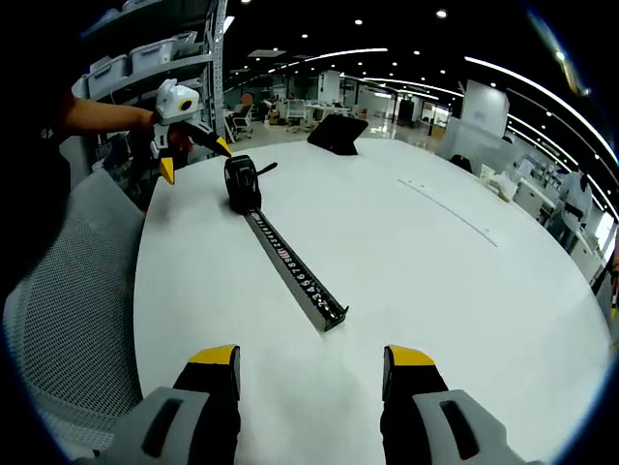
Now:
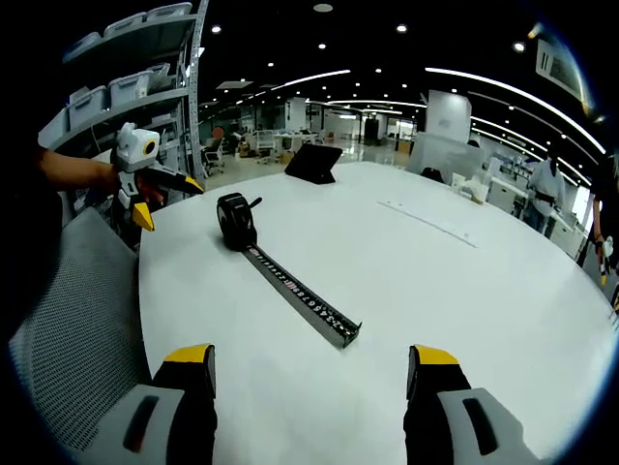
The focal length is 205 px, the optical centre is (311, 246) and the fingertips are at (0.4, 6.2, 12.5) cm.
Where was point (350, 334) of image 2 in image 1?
[334, 318]
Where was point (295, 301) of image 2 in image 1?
[285, 272]
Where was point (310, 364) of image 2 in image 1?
[287, 343]
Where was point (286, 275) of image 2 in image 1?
[282, 243]
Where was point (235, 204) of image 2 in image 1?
[241, 166]
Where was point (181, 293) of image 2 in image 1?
[178, 250]
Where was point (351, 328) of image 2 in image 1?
[336, 311]
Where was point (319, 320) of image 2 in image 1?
[304, 296]
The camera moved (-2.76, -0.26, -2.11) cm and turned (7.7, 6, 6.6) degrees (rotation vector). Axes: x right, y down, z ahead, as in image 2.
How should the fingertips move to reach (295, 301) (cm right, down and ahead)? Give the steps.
Match in image 1: (285, 272)
Lens distortion: small
Without the rotation = (285, 272) rotated by (-7.7, -6, -6.6) degrees = (267, 306)
Disparity in x = 267 - 295 = -28 px
Pixels from centre = 267 - 311 = -44 px
Depth = (focal length * move right - pixels from centre * move ahead) / disparity = (205 * (-2.76) - (-44) * (-2.11)) / (-28) = (-565.8 - 92.84) / (-28) = -658.64 / (-28) = 23.5 cm
Right of the camera ≈ -1.8 cm
Down from the camera ≈ 6.5 cm
From the fingertips = (right, down, depth) - fingertips = (-1.8, 6.5, 23.5) - (0.4, 6.2, 12.5) = (-2.2, 0.3, 11.0) cm
Would the fingertips close on that exact spot? no
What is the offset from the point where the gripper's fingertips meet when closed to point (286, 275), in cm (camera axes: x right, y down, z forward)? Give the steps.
Match in image 1: (282, 243)
Lens distortion: small
Without the rotation = (282, 243) rotated by (-7.7, -6, -6.6) degrees = (261, 276)
Disparity in x = 261 - 286 = -25 px
Pixels from centre = 261 - 311 = -50 px
Depth = (focal length * move right - pixels from centre * move ahead) / disparity = (205 * (-2.76) - (-50) * (-2.11)) / (-25) = (-565.8 - 105.5) / (-25) = -671.3 / (-25) = 26.9 cm
Right of the camera = (x - centre x) * depth / focal length = (286 - 311) * 26.9 / 205 = -3.3 cm
Down from the camera = (y - centre y) * depth / focal length = (275 - 246) * 26.9 / 205 = 3.8 cm
From the fingertips = (right, down, depth) - fingertips = (-3.3, 3.8, 26.9) - (0.4, 6.2, 12.5) = (-3.7, -2.4, 14.4) cm
Would the fingertips close on that exact spot? no
